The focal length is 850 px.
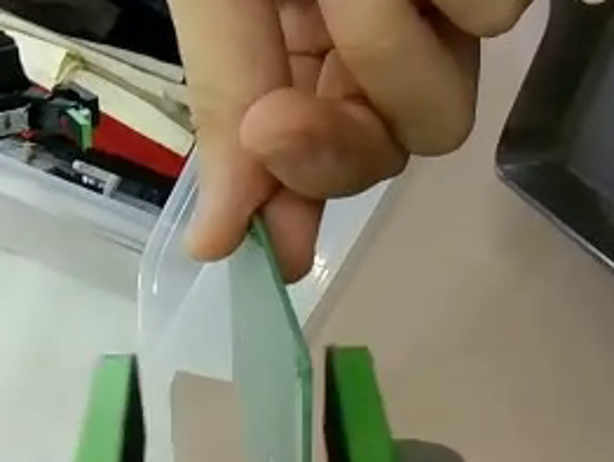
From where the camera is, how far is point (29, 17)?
1702mm

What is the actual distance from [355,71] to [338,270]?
467 millimetres

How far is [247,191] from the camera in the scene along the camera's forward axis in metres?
0.19

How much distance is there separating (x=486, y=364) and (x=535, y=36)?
0.675 ft

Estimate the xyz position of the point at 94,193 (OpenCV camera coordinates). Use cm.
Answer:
(-59.4, -10.2, 232.8)

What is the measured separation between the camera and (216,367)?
65.2 cm

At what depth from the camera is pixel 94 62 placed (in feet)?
5.78

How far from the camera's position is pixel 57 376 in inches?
75.21

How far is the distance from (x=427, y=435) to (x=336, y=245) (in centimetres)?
20.6

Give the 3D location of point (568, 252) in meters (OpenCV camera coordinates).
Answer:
(0.129, 0.012, 0.406)

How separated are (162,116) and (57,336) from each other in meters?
0.56

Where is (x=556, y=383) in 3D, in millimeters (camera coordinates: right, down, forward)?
(115, 70, 375)

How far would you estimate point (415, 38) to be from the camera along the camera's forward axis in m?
0.18

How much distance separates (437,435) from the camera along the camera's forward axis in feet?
1.47

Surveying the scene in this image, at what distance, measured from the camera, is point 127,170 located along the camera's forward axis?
6.941 ft

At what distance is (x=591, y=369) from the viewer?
1.177 feet

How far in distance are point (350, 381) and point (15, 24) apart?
1.74 metres
